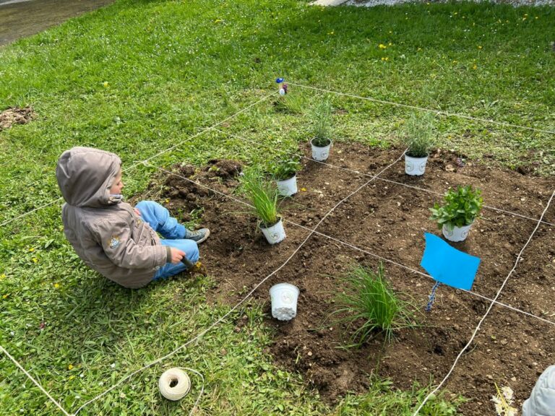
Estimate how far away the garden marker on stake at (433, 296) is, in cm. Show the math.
Edge pixels: (437, 281), (427, 311)
True size: about 17.8 cm
Size in the image = sqrt((437 - 427)^2 + (311 - 281)^2) = 32 px
Focal length: about 410 px
Depth = focal length * true size / size in the image = 410 * 17.8 / 32 = 228.1 cm
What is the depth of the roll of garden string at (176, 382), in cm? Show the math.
Edge pixels: (174, 367), (174, 401)
True size: about 17.6 cm
Size in the image = 401 - 367 = 34 px
Depth = focal length * true size / size in the image = 410 * 17.6 / 34 = 212.2 cm
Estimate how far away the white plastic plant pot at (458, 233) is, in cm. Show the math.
Edge pixels: (441, 229), (470, 229)
True size: about 19.5 cm
Size in the image = 470 - 441 = 29 px
Depth = focal length * true size / size in the image = 410 * 19.5 / 29 = 275.7 cm
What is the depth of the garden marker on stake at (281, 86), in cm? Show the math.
Edge pixels: (279, 77), (284, 95)
True size: about 20.1 cm
Size in the image = sqrt((284 - 279)^2 + (95 - 77)^2) = 19 px
Depth = focal length * true size / size in the image = 410 * 20.1 / 19 = 433.7 cm
